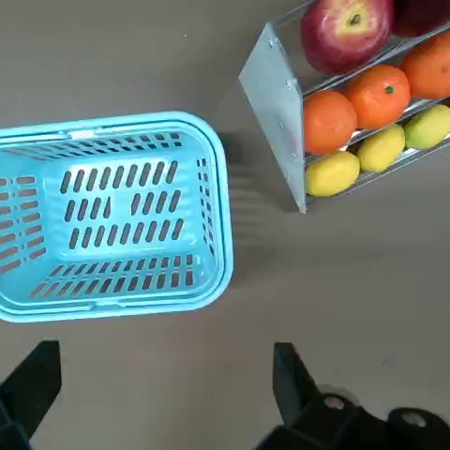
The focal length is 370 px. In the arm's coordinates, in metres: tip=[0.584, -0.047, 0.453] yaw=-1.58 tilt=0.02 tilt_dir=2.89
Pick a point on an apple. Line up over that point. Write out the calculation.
Apple: at (343, 32)
Spot straight below the gripper: (189, 221)
Offset right in the picture ≈ 0.140 m
Offset up in the picture ≈ 0.198 m
Picture right, in the arm's axes = (cos(yaw), sin(yaw)) = (cos(-1.58), sin(-1.58)) = (-0.009, -1.000)
Picture up, in the arm's axes = (-sin(yaw), cos(yaw)) = (1.000, -0.009)
Move = offset right × picture right + offset up × picture up = 0.140 × (-0.009, -1.000) + 0.198 × (1.000, -0.009) = (0.197, -0.142) m
Goal = tip + move = (0.584, -0.047) + (0.197, -0.142) = (0.781, -0.189) m
Distance to move = √(0.197² + (-0.142)²) = 0.243 m
Already lined up (within 0.02 m)? 0.243 ≥ 0.02, so no
